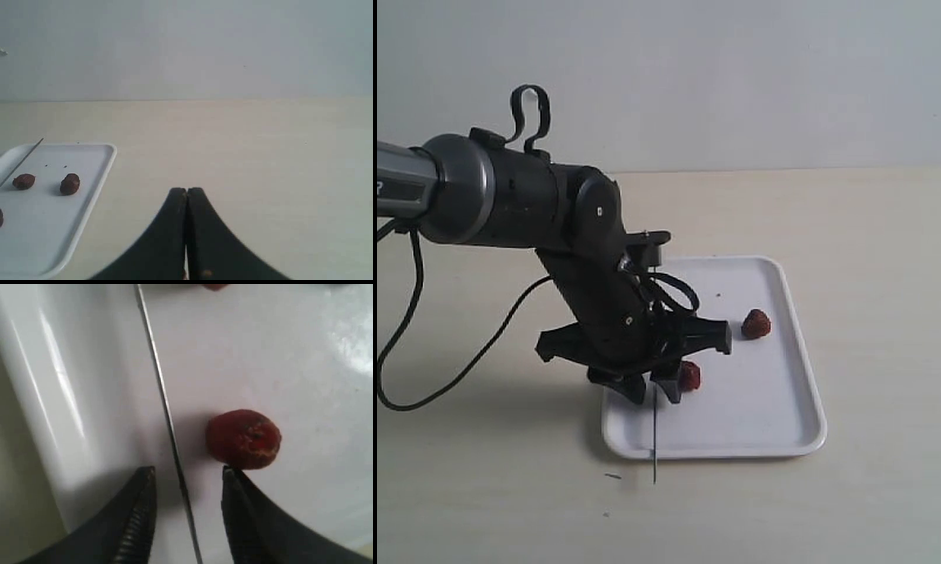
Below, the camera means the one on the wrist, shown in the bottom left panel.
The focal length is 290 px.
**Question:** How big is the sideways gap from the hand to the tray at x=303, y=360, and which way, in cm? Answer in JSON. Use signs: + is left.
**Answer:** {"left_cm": -5.1}

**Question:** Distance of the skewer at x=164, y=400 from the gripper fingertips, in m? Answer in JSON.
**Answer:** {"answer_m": 0.037}

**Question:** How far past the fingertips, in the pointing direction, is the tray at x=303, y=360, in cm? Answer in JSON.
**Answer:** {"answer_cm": 2.9}

